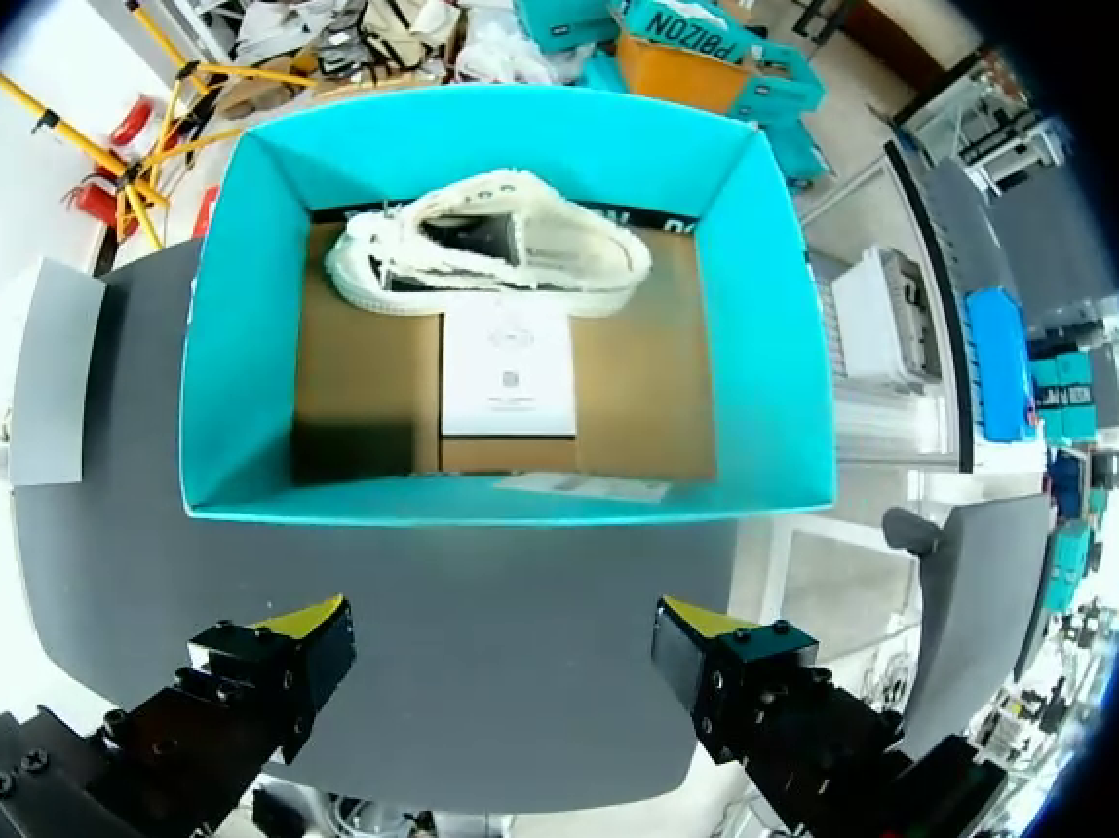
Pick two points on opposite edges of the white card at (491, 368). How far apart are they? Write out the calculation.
Real span: about 10.9 cm
Edge pixels: (443, 368), (570, 368)
Apparent span = 570 - 443 = 127 px
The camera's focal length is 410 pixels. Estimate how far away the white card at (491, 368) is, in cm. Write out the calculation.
Depth = focal length * real span / apparent span = 410 * 10.9 / 127 = 35.2 cm
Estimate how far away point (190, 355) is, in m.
0.192
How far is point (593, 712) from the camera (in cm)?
35.5
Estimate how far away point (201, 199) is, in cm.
106.7
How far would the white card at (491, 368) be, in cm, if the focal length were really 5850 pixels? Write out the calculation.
Depth = focal length * real span / apparent span = 5850 * 10.9 / 127 = 502.1 cm
